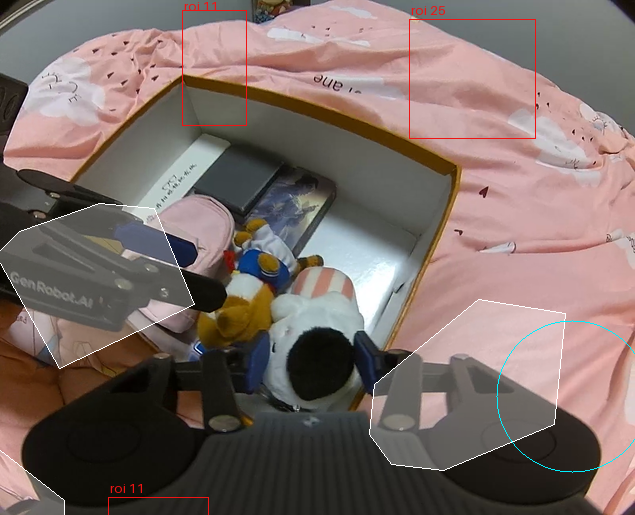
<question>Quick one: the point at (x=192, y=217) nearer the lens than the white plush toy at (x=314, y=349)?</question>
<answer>No.</answer>
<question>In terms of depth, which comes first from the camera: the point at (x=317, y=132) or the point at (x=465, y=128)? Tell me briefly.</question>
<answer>The point at (x=317, y=132), I think.</answer>
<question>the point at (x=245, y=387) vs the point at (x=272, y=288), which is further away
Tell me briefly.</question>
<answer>The point at (x=272, y=288) is the farther one.</answer>
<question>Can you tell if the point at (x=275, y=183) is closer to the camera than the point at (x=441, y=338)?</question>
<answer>No.</answer>
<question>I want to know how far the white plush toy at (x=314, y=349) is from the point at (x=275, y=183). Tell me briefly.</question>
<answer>About 201 mm apart.</answer>
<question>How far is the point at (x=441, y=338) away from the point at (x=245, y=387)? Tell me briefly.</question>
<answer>158 mm or so.</answer>
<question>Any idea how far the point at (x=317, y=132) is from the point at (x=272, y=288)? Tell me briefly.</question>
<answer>140 mm</answer>
